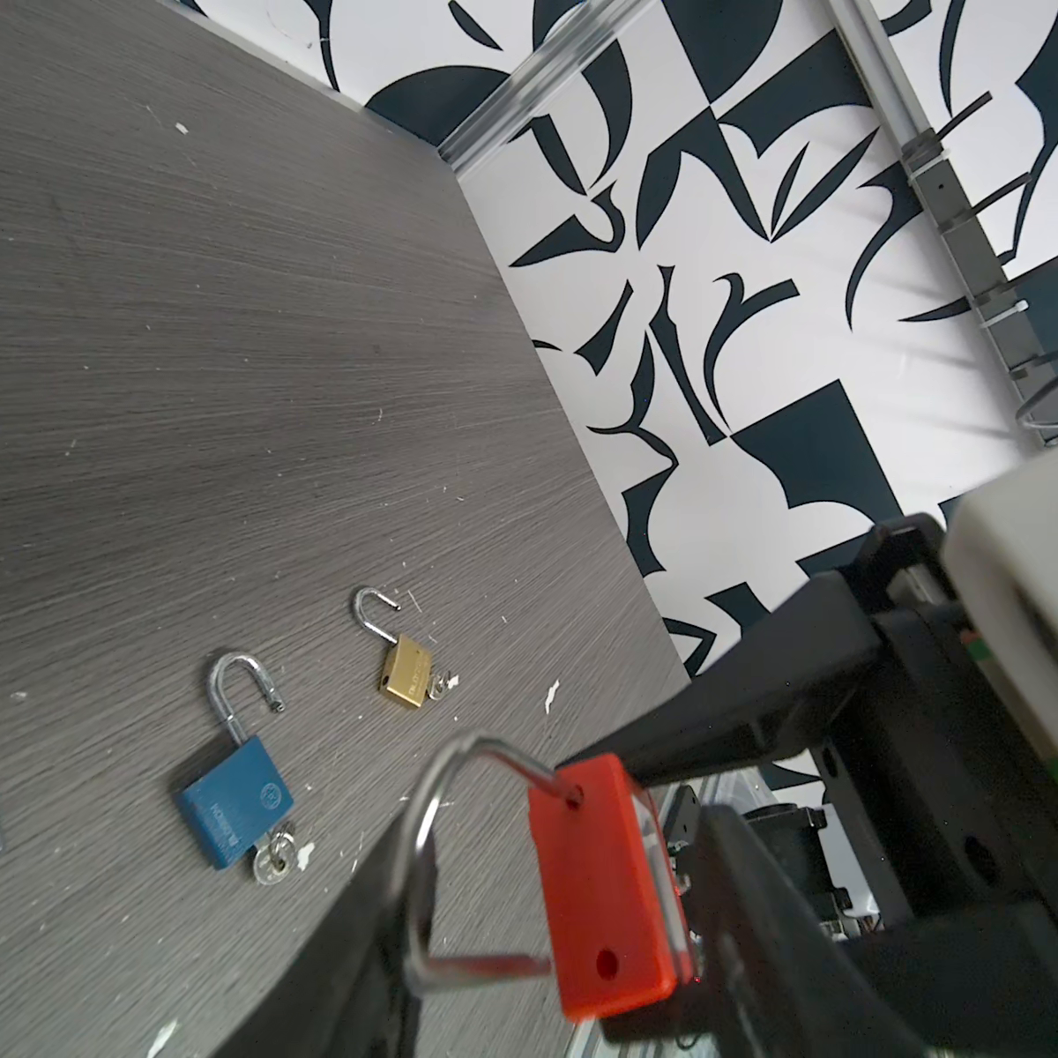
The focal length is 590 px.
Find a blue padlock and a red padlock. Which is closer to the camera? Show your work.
Blue padlock: pixel (236, 806), depth ≈ 24.8 cm
Red padlock: pixel (607, 875), depth ≈ 11.1 cm
Depths: 11.1 < 24.8
Answer: red padlock
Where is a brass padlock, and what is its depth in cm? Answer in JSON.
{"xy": [413, 681], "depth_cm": 35.9}
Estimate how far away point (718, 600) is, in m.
0.773
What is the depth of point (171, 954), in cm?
22.2
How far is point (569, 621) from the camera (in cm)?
55.3
